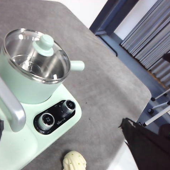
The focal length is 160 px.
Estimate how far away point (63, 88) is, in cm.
46.2
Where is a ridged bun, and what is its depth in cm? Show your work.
Location: (74, 161)
Endpoints: (63, 160), (85, 160)
Apparent size = 85 − 63 = 22 px
Actual size ≈ 5.3 cm
Depth = focal length × actual size ÷ apparent size = 160 × 5.3 ÷ 22 = 38.5 cm
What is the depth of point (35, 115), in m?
0.361
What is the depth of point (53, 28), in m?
0.778
